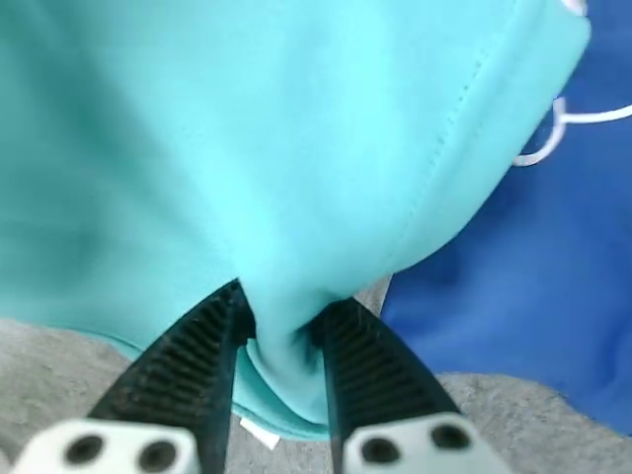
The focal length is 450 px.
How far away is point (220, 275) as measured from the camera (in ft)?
0.523

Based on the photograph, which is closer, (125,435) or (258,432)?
(125,435)

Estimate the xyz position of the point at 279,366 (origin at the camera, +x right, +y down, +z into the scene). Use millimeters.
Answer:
(-9, 41, 135)

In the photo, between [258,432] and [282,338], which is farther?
[258,432]

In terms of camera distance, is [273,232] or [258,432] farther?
[258,432]

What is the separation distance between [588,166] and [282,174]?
0.115 metres

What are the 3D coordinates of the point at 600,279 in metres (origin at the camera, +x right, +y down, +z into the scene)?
(0.116, 0.019, 0.179)

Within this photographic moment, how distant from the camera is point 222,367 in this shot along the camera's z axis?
0.098 meters

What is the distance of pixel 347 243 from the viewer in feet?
0.424

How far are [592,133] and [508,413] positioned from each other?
0.519 feet

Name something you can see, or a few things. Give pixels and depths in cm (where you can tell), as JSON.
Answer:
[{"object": "blue shirt", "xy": [513, 257], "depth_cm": 17.3}, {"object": "teal shirt", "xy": [247, 139]}]

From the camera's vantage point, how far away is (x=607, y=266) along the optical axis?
177 millimetres

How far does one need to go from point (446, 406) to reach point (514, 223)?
103mm

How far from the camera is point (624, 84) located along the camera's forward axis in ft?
0.510

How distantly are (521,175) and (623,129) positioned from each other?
0.040m

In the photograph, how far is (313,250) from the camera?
13.1 cm

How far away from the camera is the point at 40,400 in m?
0.262

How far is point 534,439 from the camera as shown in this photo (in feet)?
0.821
